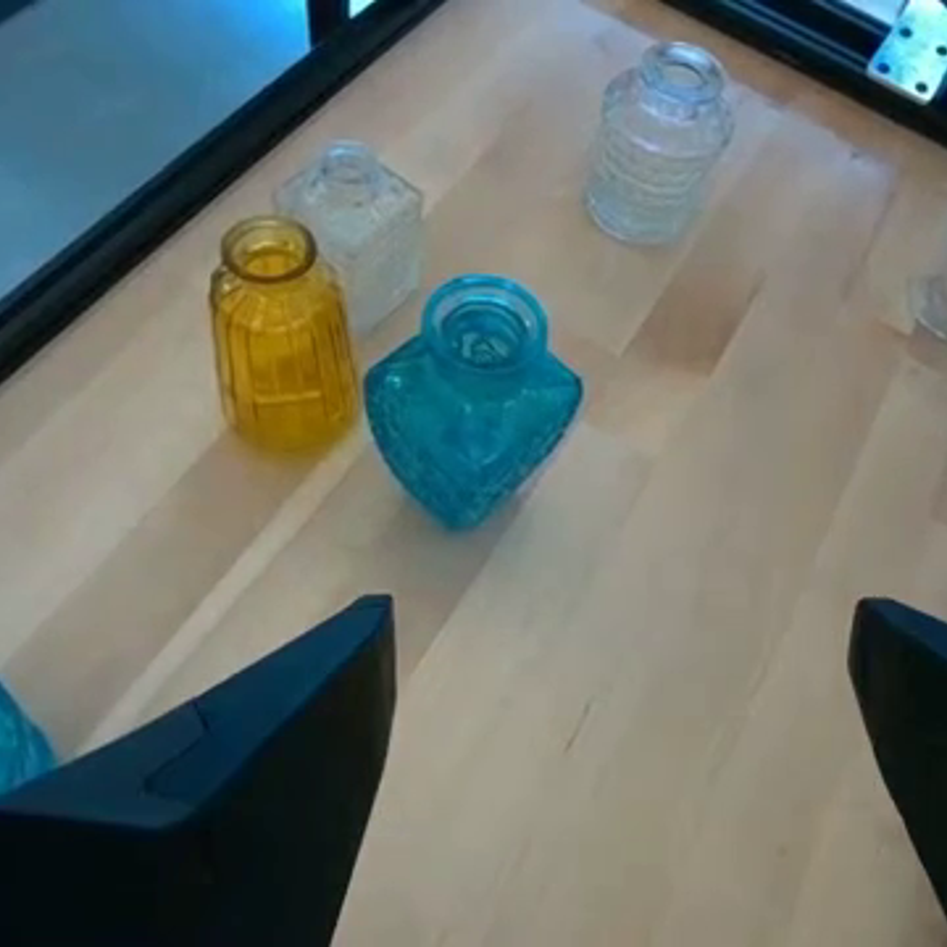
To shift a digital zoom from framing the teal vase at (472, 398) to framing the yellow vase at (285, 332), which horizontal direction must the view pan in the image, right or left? left
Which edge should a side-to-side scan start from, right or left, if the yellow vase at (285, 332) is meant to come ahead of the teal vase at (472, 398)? left
